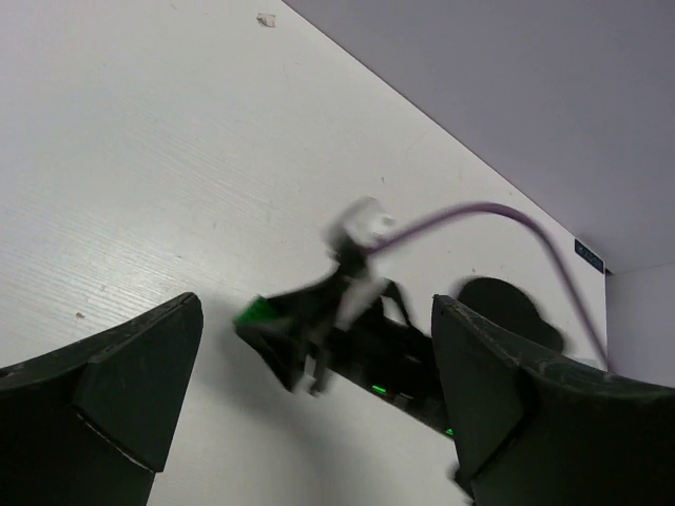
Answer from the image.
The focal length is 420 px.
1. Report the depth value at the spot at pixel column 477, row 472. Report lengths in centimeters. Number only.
10.2
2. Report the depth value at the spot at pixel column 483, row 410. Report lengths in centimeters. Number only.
9.7
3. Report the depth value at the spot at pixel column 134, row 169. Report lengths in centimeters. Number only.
41.3
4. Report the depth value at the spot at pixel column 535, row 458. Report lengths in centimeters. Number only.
7.3
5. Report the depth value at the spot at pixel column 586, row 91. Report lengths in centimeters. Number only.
57.4
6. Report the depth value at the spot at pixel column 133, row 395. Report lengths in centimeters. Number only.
9.9
